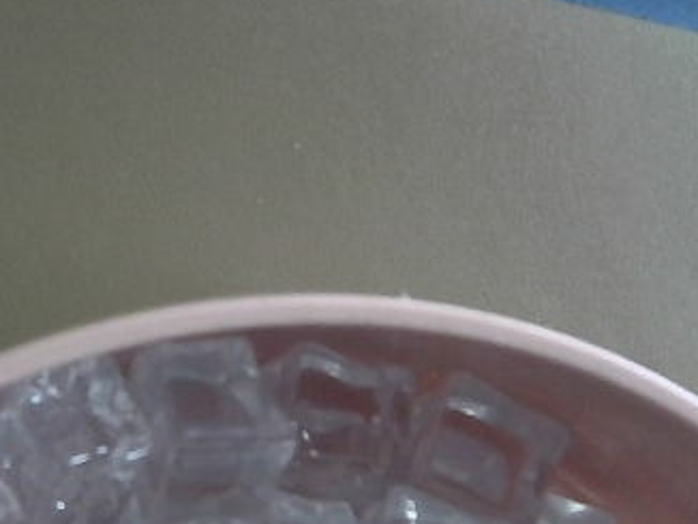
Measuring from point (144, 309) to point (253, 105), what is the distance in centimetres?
5.0

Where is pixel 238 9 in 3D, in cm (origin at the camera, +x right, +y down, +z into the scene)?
(-2.3, -5.4, 20.7)

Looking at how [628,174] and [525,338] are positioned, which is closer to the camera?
[525,338]

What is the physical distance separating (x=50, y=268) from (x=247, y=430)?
0.07m

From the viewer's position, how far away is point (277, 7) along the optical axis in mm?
209

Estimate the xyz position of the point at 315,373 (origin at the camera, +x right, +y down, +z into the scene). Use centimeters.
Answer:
(-0.6, 1.9, 17.1)

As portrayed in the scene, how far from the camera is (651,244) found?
9.24 inches

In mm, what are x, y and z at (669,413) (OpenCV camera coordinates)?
(42, 20, 134)

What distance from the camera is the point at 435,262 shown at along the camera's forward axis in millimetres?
223

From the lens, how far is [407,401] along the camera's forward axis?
0.17 metres

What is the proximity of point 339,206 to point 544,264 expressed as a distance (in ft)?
0.16

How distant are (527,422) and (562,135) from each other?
0.257ft

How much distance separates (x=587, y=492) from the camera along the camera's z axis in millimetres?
183

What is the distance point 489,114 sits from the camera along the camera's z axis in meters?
0.22

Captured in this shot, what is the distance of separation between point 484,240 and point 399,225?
2.0cm

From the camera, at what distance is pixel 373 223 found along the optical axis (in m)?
0.22

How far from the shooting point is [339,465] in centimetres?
17.4

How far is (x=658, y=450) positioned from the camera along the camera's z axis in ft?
0.51

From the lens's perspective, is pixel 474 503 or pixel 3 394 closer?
pixel 3 394

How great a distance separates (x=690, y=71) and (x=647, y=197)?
30 mm

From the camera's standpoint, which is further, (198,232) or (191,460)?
(198,232)

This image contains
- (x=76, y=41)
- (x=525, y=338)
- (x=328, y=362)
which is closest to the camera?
(x=525, y=338)

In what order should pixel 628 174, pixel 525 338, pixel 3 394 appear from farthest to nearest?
pixel 628 174 > pixel 3 394 > pixel 525 338
